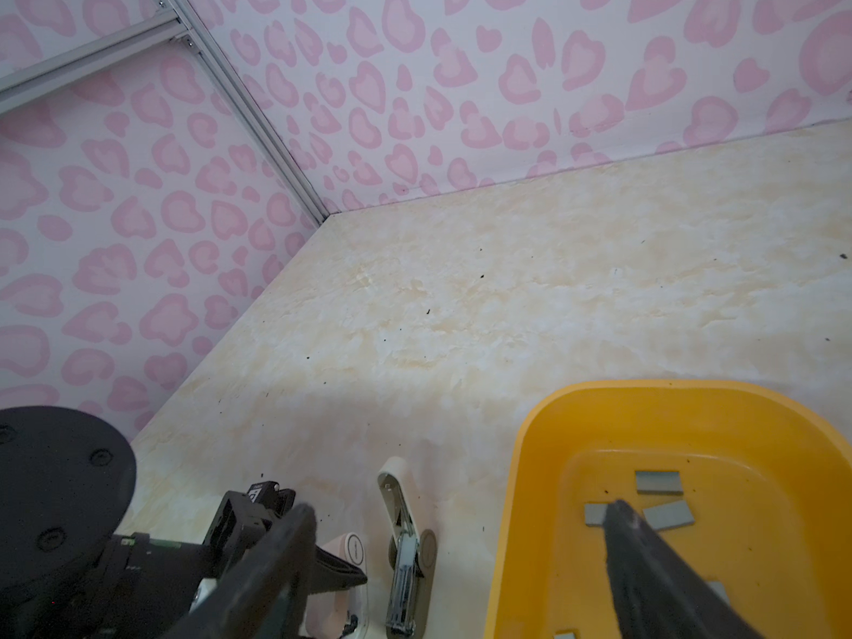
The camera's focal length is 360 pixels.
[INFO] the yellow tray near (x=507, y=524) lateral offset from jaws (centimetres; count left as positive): -3.1
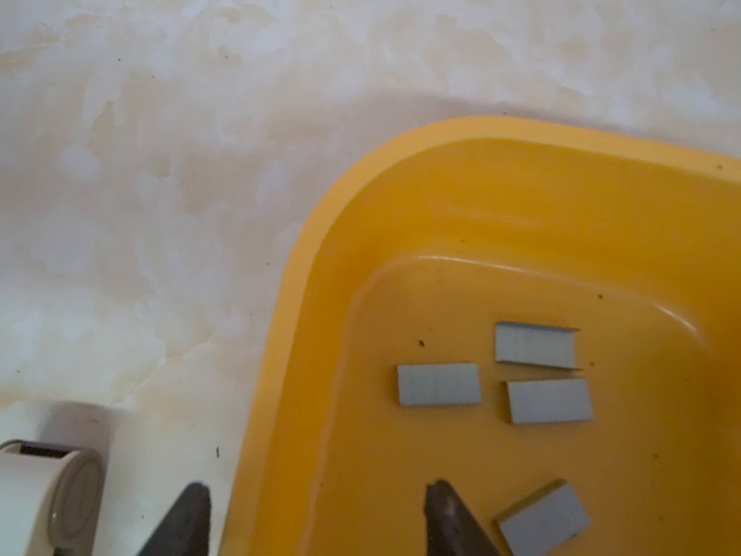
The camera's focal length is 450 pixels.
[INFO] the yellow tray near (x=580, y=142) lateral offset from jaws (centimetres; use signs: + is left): -6.3
